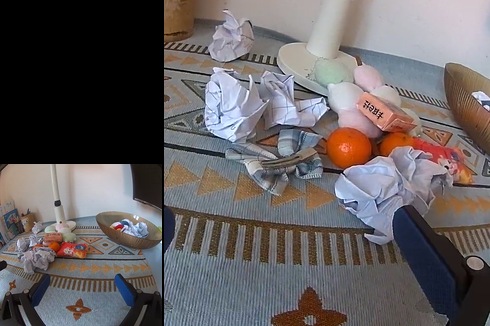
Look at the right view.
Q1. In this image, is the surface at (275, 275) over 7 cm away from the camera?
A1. yes

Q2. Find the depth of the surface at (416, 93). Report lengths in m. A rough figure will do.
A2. Maybe 0.44 m.

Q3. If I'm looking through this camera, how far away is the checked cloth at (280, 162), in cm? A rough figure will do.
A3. It's about 20 cm away.

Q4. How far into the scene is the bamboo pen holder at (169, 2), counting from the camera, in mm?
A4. I'd say 261 mm.

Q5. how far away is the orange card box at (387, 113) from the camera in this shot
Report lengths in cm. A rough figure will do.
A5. Estimated at 24 cm.

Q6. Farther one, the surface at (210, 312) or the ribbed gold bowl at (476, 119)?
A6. It's the ribbed gold bowl at (476, 119).

